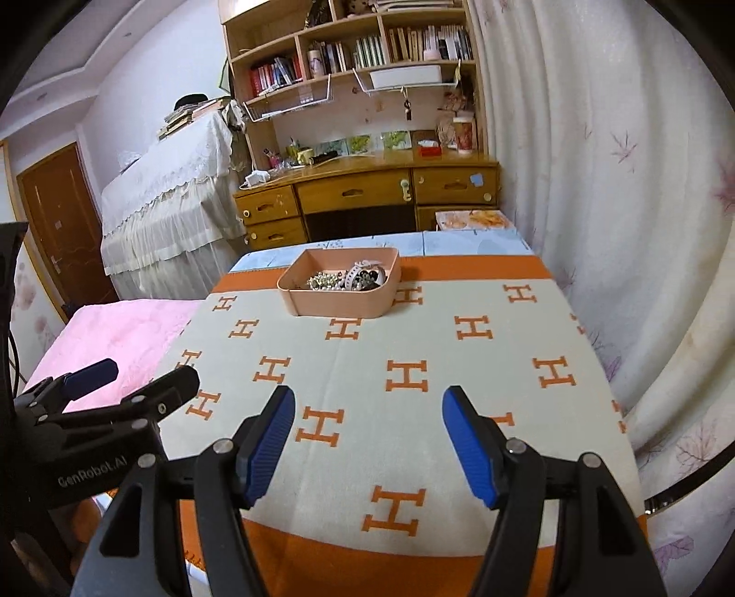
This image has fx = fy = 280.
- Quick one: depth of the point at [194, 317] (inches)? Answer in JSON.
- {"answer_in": 19.1}
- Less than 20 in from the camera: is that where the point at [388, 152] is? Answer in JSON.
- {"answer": false}
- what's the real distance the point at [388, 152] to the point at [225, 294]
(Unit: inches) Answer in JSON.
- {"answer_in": 45.0}
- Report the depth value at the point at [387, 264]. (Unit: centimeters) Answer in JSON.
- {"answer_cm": 47.0}
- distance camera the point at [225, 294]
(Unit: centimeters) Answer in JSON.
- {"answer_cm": 52.8}
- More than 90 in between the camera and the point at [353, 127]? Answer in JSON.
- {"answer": false}
